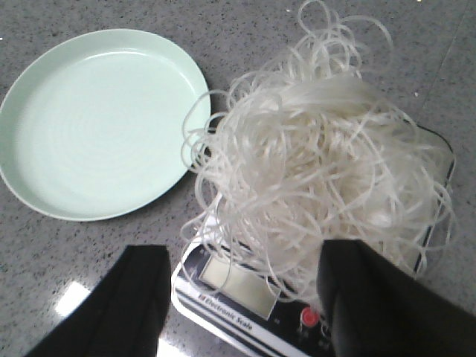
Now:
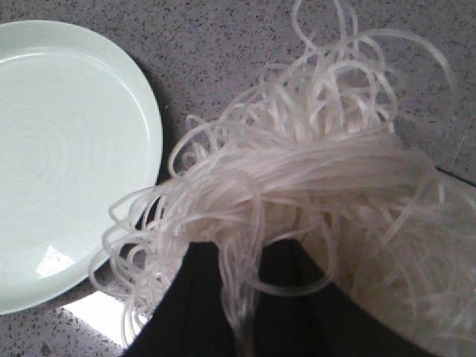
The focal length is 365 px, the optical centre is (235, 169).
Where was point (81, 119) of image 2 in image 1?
[149, 97]
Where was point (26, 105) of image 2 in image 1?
[109, 88]
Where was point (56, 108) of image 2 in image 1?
[131, 90]
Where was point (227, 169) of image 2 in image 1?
[264, 98]
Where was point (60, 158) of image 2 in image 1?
[135, 124]
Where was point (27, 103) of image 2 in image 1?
[110, 87]
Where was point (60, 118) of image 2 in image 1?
[134, 97]
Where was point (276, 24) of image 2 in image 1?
[287, 32]
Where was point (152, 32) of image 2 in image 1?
[198, 38]
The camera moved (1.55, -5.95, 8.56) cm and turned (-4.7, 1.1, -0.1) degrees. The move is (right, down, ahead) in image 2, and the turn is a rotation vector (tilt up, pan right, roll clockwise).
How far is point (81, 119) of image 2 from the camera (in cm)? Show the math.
In image 1: (149, 97)
Lens distortion: small
Without the rotation = (149, 97) rotated by (4.7, -1.1, 0.1) degrees = (140, 65)
Parallax in x = 140 - 81 = 59 px
Pixels from centre = 140 - 235 = -95 px
Depth = (focal length * move right - pixels from centre * move ahead) / parallax = (365 * 1.55 - (-95) * 8.56) / 59 = (565.75 - (-813.2)) / 59 = 1378.95 / 59 = 23.4 cm
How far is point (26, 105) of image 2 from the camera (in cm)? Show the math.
In image 1: (109, 88)
Lens distortion: small
Without the rotation = (109, 88) rotated by (4.7, -1.1, 0.1) degrees = (98, 55)
Parallax in x = 98 - 26 = 72 px
Pixels from centre = 98 - 235 = -137 px
Depth = (focal length * move right - pixels from centre * move ahead) / parallax = (365 * 1.55 - (-137) * 8.56) / 72 = (565.75 - (-1172.72)) / 72 = 1738.47 / 72 = 24.1 cm
